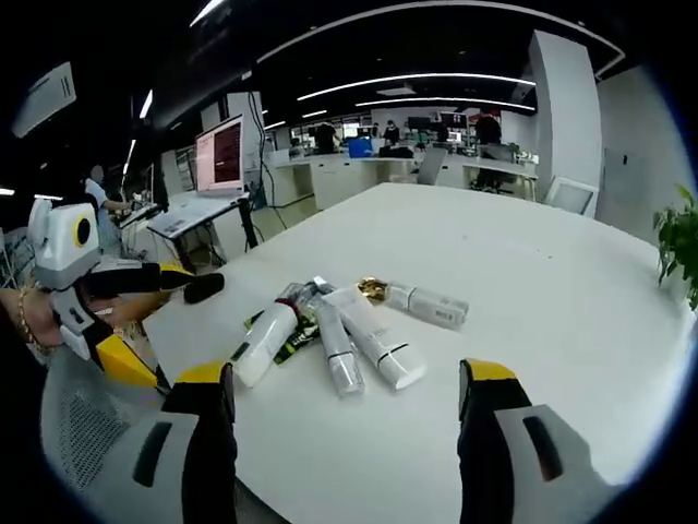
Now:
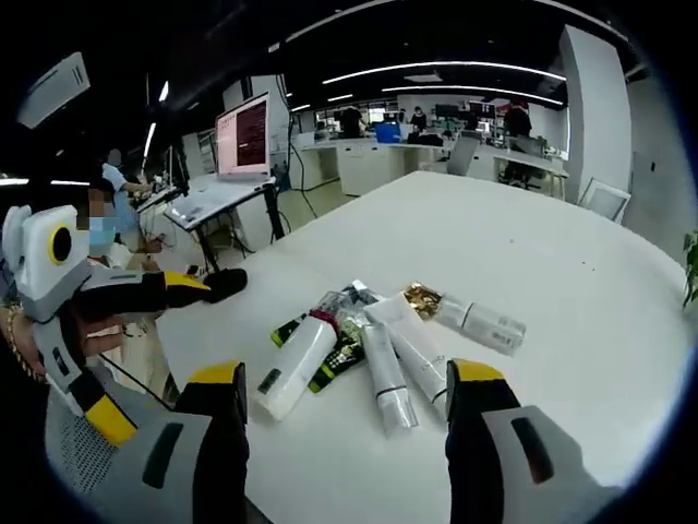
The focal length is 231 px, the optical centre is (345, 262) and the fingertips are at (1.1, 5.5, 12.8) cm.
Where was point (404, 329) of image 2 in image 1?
[354, 311]
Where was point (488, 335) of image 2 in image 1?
[431, 314]
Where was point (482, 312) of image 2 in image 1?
[425, 295]
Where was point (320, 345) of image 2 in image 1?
[283, 325]
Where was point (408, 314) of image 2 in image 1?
[359, 300]
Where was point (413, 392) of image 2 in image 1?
[361, 360]
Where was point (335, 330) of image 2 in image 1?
[295, 313]
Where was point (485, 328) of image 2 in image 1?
[428, 307]
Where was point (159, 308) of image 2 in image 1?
[155, 290]
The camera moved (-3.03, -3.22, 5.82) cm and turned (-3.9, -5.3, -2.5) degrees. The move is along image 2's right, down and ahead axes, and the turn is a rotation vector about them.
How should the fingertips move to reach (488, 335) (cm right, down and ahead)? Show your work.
Same point in image 1: (431, 314)
Lens distortion: too large to triangulate
Depth: about 23.2 cm
Right of the camera: about 17.3 cm
Down from the camera: about 8.9 cm
Offset = (right, down, depth) - fingertips = (17.3, 8.9, 23.2) - (1.1, 5.5, 12.8) = (16.2, 3.4, 10.4) cm
If I closed now, would that point be between the fingertips? no
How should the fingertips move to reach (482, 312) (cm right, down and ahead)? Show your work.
Same point in image 1: (425, 295)
Lens distortion: too large to triangulate
Depth: about 24.5 cm
Right of the camera: about 17.0 cm
Down from the camera: about 6.2 cm
Offset = (right, down, depth) - fingertips = (17.0, 6.2, 24.5) - (1.1, 5.5, 12.8) = (15.9, 0.7, 11.7) cm
If I closed now, would that point be between the fingertips? no
